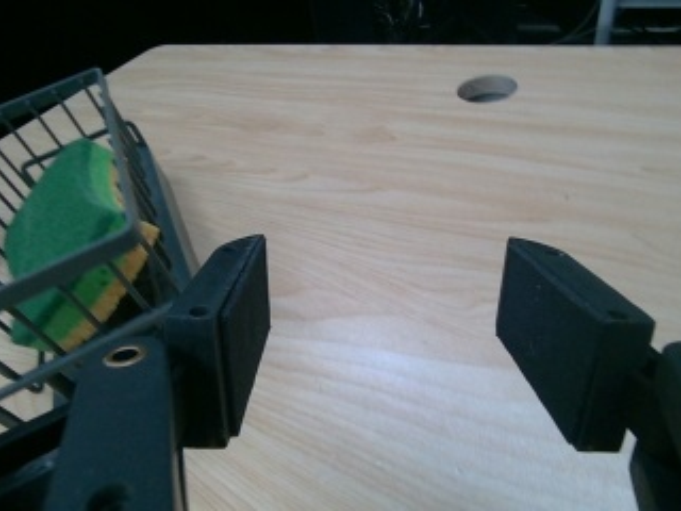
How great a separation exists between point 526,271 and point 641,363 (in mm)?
27

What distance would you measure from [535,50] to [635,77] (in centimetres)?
9.9

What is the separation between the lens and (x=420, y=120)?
0.39m

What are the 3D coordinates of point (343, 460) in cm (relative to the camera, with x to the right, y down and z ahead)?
(0.1, 9.0, 20.1)

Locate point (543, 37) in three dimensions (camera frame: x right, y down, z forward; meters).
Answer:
(0.770, -0.826, 1.733)

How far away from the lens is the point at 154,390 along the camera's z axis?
0.06m

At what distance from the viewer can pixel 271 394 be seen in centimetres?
23.2

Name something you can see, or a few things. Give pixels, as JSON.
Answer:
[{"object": "basket", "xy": [26, 139]}]

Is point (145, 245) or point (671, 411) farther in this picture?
point (145, 245)

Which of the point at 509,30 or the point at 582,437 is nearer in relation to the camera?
the point at 582,437

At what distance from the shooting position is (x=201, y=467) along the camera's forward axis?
0.21 metres

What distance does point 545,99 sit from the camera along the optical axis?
1.202ft

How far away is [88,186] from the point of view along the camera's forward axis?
0.23 meters

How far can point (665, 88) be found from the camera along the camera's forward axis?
13.49 inches

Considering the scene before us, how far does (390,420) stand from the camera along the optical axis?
0.687 ft

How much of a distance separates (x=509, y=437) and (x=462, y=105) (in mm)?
282

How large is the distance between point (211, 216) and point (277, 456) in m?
0.20

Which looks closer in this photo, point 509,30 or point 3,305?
point 3,305
